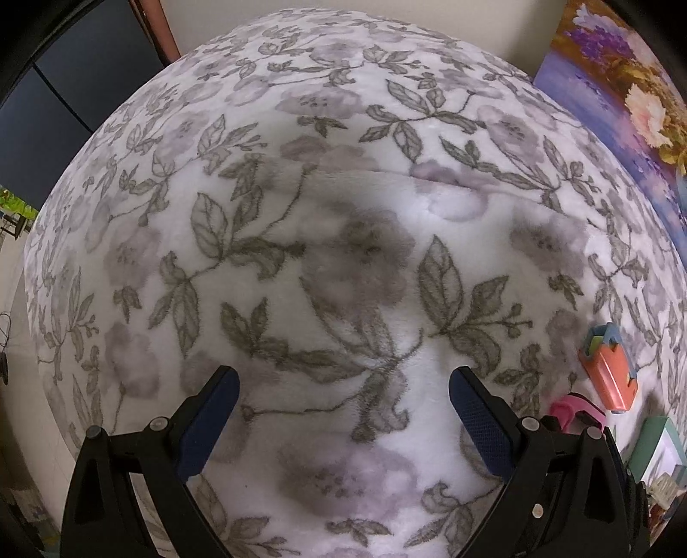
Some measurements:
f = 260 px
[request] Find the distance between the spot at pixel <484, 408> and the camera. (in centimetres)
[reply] 7.7 centimetres
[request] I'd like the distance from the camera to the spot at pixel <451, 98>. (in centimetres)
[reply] 17.1 centimetres
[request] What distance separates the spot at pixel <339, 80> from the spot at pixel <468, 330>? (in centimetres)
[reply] 23.1 centimetres
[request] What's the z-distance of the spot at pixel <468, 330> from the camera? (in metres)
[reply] 0.127 metres
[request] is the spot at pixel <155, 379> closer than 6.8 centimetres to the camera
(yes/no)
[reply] no
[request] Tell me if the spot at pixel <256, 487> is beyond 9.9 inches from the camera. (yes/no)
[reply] no
